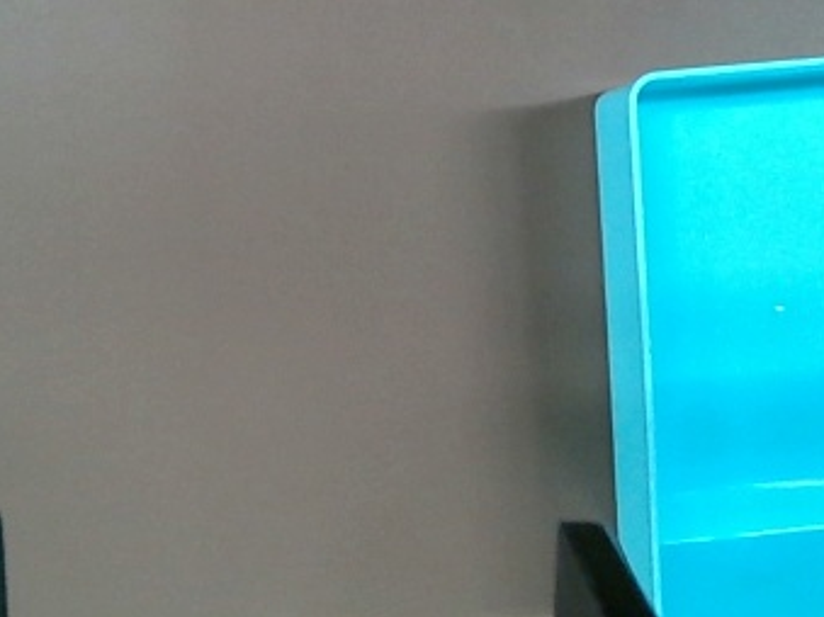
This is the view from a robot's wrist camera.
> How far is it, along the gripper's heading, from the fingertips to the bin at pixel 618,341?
393 mm
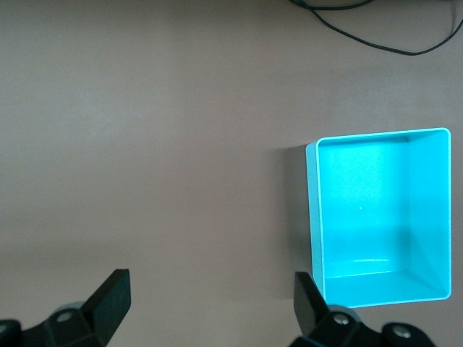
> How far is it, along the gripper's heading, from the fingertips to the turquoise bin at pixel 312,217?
393 mm
